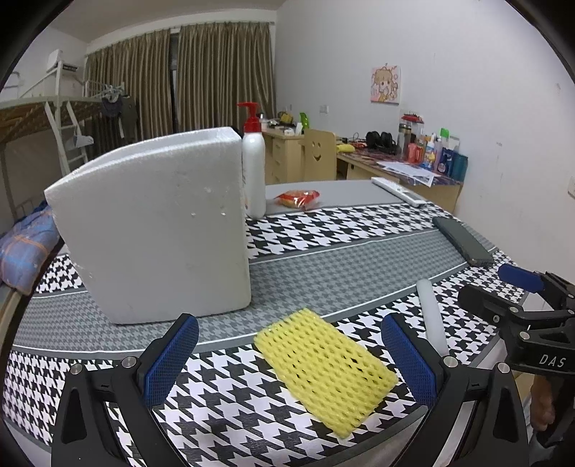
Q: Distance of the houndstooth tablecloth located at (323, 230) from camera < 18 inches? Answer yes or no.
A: Yes.
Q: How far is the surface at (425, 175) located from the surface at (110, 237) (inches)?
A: ~39.8 inches.
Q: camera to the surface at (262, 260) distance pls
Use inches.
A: ~11.1 inches.
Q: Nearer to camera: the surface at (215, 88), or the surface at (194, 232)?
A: The surface at (194, 232).
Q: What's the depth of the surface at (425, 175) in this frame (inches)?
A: ~30.5 inches.
